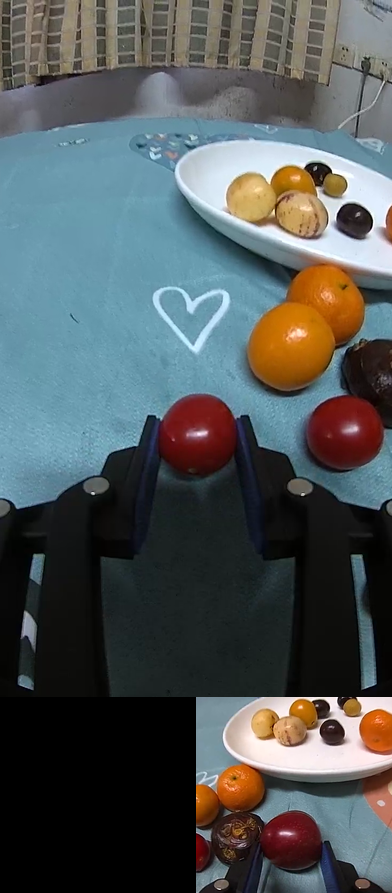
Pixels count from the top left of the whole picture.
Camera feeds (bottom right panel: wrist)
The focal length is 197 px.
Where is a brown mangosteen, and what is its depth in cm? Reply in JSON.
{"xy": [237, 837], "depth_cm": 13.9}
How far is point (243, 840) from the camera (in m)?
0.14
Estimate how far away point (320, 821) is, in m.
0.16
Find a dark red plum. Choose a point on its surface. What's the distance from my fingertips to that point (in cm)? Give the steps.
Where the fingertips would meet: pixel (294, 851), depth: about 12.9 cm
Dark red plum: pixel (291, 840), depth: about 11.3 cm
Forward = object depth - fingertip depth = 11.3 - 12.9 = -1.6 cm
Right of the fingertips: about -0.2 cm
Down from the fingertips: about -1.2 cm
Total distance = sqrt(forward^2 + right^2 + down^2) = sqrt((-1.6)^2 + (-0.2)^2 + (-1.2)^2) = 2.0 cm
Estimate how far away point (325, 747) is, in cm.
22.2
